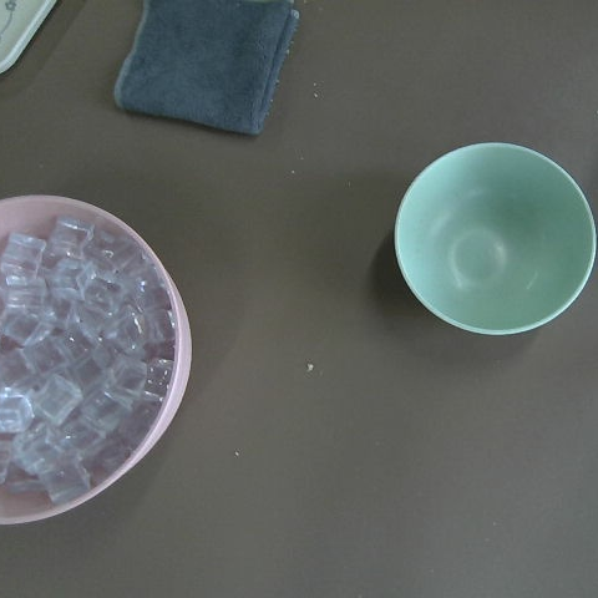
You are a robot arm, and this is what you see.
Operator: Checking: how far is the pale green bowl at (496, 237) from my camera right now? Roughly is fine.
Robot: 43 cm
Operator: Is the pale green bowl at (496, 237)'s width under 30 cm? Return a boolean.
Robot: true
